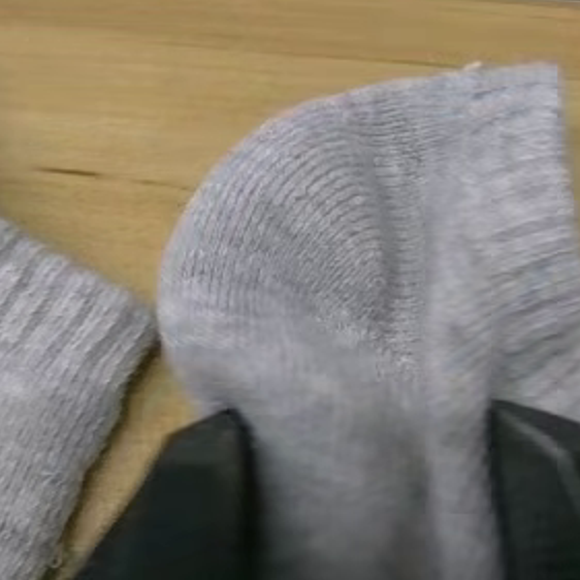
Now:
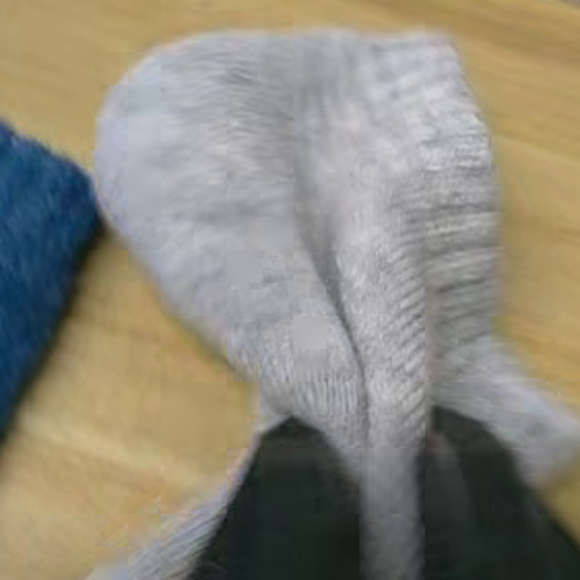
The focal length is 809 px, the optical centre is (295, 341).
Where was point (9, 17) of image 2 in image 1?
out of view
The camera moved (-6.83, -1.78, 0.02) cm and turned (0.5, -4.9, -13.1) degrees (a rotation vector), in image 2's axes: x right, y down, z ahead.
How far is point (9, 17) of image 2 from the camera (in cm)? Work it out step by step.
Same point in image 1: out of view, so can't triangulate
Depth ≈ 14.8 cm
